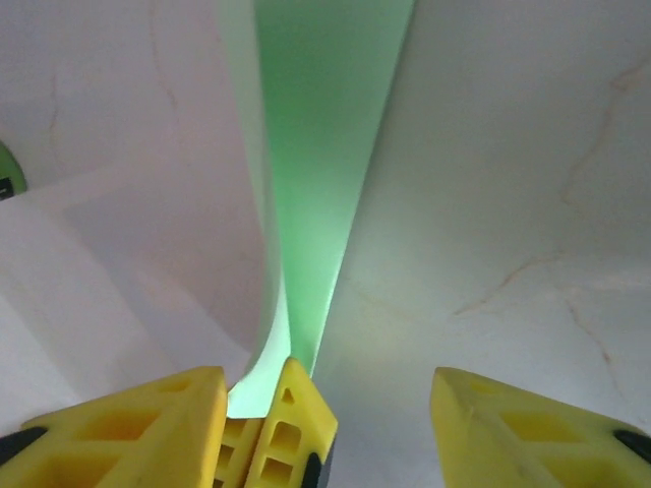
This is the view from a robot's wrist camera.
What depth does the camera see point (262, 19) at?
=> 12.9 cm.
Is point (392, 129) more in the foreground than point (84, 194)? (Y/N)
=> Y.
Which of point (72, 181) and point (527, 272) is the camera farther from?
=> Point (72, 181).
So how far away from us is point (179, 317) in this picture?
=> 28.3 cm.
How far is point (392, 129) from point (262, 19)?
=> 5.7 cm.
